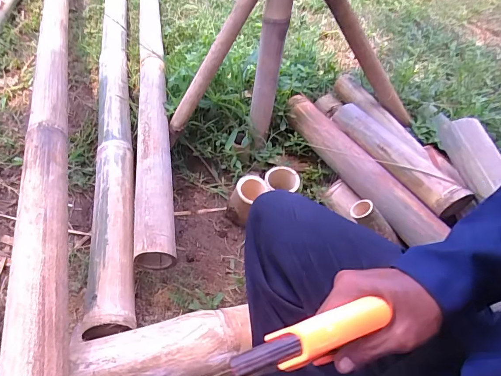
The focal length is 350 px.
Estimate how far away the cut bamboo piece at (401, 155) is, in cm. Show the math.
Opposite edges: (333, 112), (462, 209)
True span ≈ 36.0 cm
Span in the image = √((462 - 333)² + (209 - 112)²) = 161 px
Depth = focal length · true span / span in the image = 350 · 36.0 / 161 = 78.3 cm
